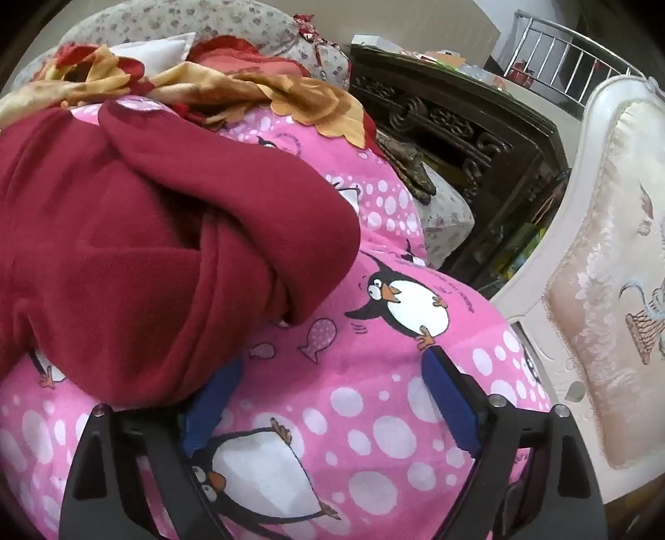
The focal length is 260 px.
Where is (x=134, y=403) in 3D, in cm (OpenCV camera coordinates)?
(-5.8, 3.6, 5.1)

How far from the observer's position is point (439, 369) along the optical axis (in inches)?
3.57

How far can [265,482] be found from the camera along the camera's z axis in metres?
0.070

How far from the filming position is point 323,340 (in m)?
0.112

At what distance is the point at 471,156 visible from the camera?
1.932ft

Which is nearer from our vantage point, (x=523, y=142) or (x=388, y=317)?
(x=388, y=317)

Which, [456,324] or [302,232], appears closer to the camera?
[302,232]

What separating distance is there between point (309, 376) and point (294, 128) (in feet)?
0.891

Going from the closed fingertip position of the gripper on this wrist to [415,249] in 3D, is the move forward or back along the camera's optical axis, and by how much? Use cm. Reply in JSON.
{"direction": "forward", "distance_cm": 19.0}

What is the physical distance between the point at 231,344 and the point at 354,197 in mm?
245

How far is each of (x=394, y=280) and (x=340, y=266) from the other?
0.043m

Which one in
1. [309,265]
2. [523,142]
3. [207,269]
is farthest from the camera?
[523,142]

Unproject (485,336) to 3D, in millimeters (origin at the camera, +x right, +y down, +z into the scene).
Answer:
(84, 32, 121)

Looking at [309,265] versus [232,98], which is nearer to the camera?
[309,265]

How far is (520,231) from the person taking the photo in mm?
663

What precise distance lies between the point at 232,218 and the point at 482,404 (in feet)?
0.339

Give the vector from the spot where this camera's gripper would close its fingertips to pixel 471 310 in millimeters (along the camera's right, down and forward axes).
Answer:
(78, -19, 1)

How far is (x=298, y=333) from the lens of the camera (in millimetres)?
112

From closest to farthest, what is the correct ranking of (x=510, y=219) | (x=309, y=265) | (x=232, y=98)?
(x=309, y=265) < (x=232, y=98) < (x=510, y=219)

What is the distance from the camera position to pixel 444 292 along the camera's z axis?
134 millimetres

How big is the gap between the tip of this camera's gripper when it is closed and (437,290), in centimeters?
6.4

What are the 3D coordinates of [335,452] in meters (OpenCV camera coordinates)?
(0.001, 0.071, 0.087)

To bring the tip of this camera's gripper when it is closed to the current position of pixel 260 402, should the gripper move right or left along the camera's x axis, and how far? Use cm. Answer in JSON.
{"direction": "left", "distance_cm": 3.1}

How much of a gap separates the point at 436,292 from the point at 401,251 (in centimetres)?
17.5

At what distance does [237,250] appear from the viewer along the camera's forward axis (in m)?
0.074

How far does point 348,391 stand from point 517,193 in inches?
27.01

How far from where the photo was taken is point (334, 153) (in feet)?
0.866
